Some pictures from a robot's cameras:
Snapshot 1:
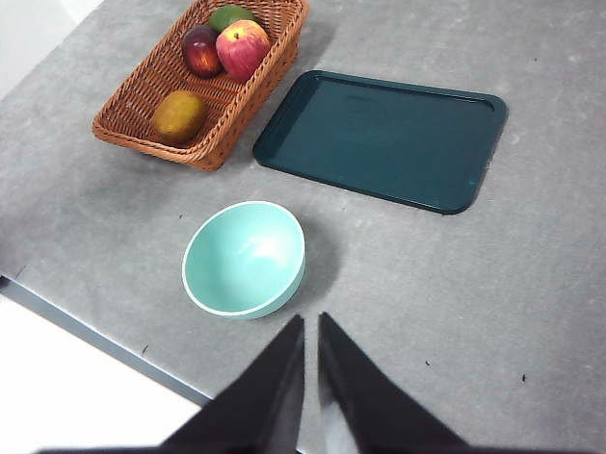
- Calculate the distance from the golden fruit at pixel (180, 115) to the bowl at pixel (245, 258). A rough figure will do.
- Straight line: 207 millimetres.
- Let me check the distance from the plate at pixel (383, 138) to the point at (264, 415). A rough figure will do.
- That's roughly 460 millimetres.
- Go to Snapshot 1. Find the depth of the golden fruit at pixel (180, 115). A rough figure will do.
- The depth is 540 millimetres.
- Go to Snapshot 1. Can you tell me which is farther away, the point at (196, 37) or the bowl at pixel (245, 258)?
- Looks like the point at (196, 37).
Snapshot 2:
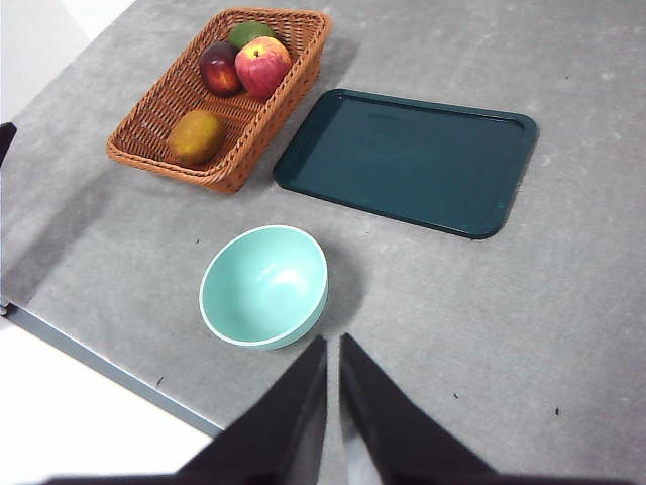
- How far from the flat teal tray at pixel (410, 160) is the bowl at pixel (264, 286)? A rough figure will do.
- Approximately 212 millimetres.
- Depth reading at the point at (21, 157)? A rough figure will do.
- I'd estimate 699 millimetres.
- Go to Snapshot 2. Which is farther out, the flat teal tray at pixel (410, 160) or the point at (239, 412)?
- That would be the flat teal tray at pixel (410, 160).
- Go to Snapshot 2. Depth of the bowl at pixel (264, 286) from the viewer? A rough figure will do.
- Roughly 464 millimetres.
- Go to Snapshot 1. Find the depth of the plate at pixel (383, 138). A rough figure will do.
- Somewhere near 502 millimetres.
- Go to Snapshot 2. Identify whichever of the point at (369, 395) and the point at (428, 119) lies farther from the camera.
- The point at (428, 119) is deeper.
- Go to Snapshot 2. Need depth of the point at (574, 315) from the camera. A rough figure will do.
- Looks like 379 millimetres.
